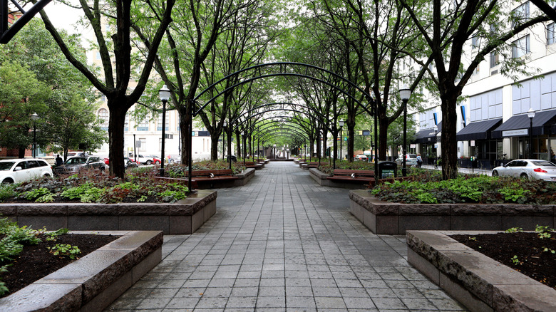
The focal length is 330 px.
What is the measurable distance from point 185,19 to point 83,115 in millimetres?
18842

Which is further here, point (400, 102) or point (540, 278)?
point (400, 102)

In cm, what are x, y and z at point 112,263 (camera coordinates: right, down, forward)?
(-189, 123, 381)

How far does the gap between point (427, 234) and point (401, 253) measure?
3.28 ft

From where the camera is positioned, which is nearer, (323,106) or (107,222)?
(107,222)

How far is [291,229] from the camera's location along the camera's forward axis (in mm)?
7965

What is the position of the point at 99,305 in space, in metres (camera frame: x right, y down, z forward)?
(-1.94, 1.63, 3.61)

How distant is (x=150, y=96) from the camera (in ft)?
82.8

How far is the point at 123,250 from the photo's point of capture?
4.34 metres

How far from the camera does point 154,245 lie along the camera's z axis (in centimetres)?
512

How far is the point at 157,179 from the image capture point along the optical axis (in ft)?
35.1

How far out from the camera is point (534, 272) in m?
3.53

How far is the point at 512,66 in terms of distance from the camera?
12.0m

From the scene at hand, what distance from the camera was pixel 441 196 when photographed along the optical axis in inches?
295

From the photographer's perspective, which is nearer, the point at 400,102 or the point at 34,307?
the point at 34,307

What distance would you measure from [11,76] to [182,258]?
24.2m

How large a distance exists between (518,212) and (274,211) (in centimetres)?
628

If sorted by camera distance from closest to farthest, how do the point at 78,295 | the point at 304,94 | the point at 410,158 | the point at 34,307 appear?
the point at 34,307
the point at 78,295
the point at 304,94
the point at 410,158

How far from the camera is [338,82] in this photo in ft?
78.2

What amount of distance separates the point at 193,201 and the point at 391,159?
5864 cm

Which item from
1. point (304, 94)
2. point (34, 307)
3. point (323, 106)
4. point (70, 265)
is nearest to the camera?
point (34, 307)

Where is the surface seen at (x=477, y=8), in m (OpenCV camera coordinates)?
(6.24, -4.61, 10.39)

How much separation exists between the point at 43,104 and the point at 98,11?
17312 mm
